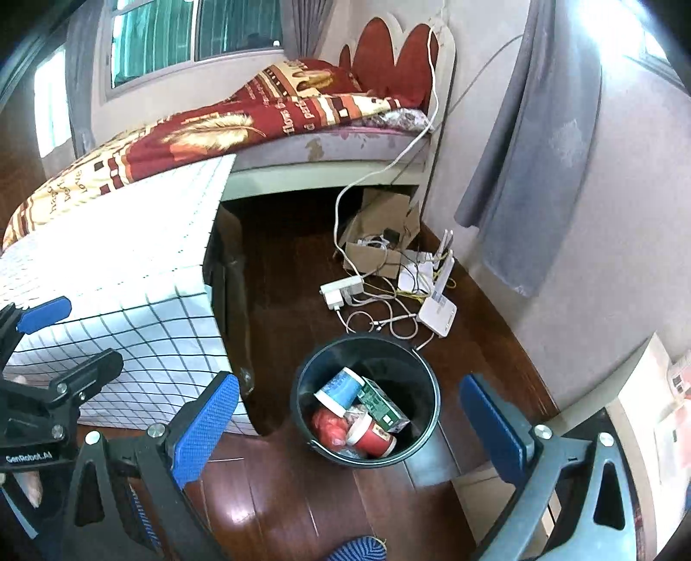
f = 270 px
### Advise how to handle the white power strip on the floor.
Keep it dry; don't yank the cables.

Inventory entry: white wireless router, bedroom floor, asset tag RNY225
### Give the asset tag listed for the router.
RNY225

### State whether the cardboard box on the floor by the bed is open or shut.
Open

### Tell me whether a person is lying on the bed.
No, nobody is lying on the bed.

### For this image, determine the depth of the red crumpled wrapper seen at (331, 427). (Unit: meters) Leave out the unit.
0.457

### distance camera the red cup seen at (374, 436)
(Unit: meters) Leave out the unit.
0.434

